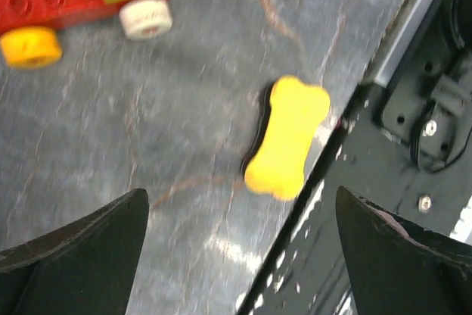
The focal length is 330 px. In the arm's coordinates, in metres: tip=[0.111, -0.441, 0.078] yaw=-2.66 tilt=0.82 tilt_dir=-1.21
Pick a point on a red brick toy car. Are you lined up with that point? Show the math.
Red brick toy car: at (20, 4)
Where the gripper would land if lowered straight down: (227, 176)
Offset right in the picture ~ -0.105 m
Offset up in the picture ~ 0.092 m
Picture right, in the arm's axes = (cos(yaw), sin(yaw)) = (cos(-2.66), sin(-2.66)) = (-0.886, -0.463)
Picture up, in the arm's axes = (-sin(yaw), cos(yaw)) = (0.463, -0.886)
Move = offset right * picture right + offset up * picture up = -0.105 * (-0.886, -0.463) + 0.092 * (0.463, -0.886) = (0.136, -0.033) m
New position = tip + move = (0.111, -0.441) + (0.136, -0.033) = (0.247, -0.474) m
Distance to move = sqrt(0.136**2 + (-0.033)**2) = 0.140 m
Lined up (within 0.02 m)? 0.140 >= 0.02, so no
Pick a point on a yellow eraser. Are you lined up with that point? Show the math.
Yellow eraser: at (299, 101)
Where the gripper would land if lowered straight down: (227, 176)
Offset right in the picture ~ 0.041 m
Offset up in the picture ~ 0.048 m
Picture right, in the arm's axes = (cos(yaw), sin(yaw)) = (cos(-2.66), sin(-2.66)) = (-0.886, -0.463)
Picture up, in the arm's axes = (-sin(yaw), cos(yaw)) = (0.463, -0.886)
Move = offset right * picture right + offset up * picture up = 0.041 * (-0.886, -0.463) + 0.048 * (0.463, -0.886) = (-0.014, -0.062) m
New position = tip + move = (0.111, -0.441) + (-0.014, -0.062) = (0.097, -0.503) m
Distance to move = sqrt((-0.014)**2 + (-0.062)**2) = 0.064 m
Lined up (within 0.02 m)? 0.064 >= 0.02, so no
